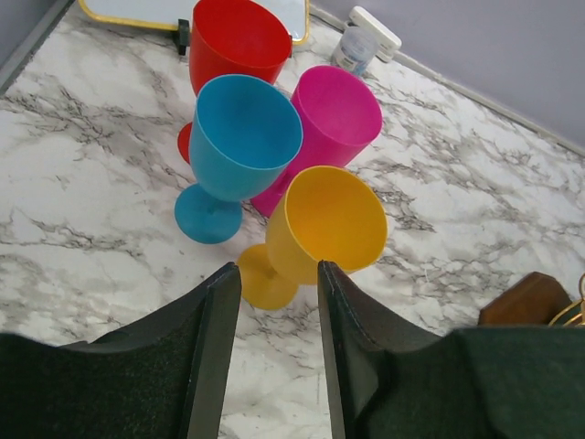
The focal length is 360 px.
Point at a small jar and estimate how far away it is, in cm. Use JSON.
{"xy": [358, 46], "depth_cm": 54.1}
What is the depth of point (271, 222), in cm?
27.7
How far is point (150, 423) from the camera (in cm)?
6.1
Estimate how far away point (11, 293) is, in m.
0.303
